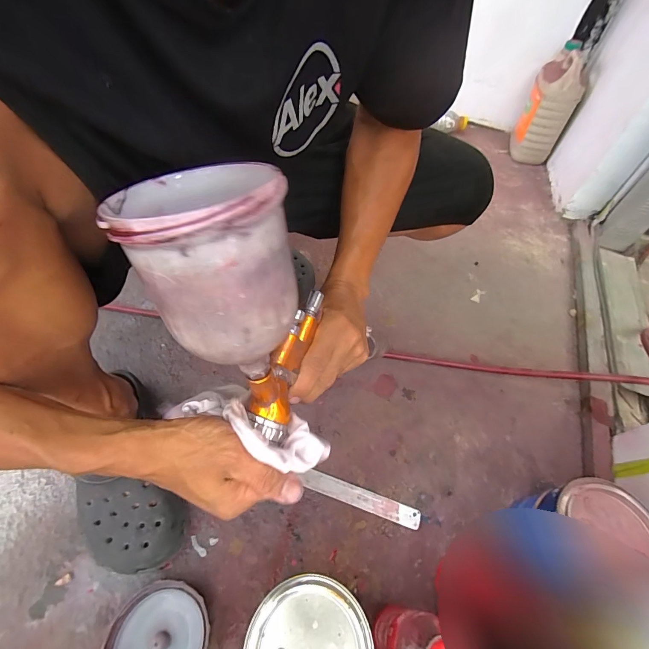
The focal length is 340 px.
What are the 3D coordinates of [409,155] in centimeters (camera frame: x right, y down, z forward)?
(9.8, -19.5, 38.8)

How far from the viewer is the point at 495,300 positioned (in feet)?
2.336

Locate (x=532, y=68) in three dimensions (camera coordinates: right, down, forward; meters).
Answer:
(0.671, -0.828, 1.085)

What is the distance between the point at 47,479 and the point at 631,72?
131.3 centimetres

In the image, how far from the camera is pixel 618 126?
2.497ft

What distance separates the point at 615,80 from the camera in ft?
2.537

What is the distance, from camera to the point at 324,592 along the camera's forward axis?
1.024ft

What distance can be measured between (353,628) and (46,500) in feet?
1.384

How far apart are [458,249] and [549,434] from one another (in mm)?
447

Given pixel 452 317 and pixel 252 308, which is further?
pixel 452 317

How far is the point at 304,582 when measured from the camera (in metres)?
0.320

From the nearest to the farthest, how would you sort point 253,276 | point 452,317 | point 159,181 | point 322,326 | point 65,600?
point 253,276, point 159,181, point 322,326, point 65,600, point 452,317

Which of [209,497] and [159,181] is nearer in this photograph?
[159,181]

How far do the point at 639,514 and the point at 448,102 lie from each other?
0.476 meters

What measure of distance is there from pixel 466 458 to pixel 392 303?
314mm

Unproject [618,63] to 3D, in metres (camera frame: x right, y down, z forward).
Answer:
(0.688, -0.611, 0.787)

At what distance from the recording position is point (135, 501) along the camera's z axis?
413mm

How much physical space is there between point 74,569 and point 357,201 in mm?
558

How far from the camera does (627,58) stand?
0.747 meters

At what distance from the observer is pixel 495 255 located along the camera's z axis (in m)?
0.797

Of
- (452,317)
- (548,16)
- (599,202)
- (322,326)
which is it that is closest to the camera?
(322,326)

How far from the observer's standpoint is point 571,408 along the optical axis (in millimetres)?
574

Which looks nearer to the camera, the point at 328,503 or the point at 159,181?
the point at 159,181
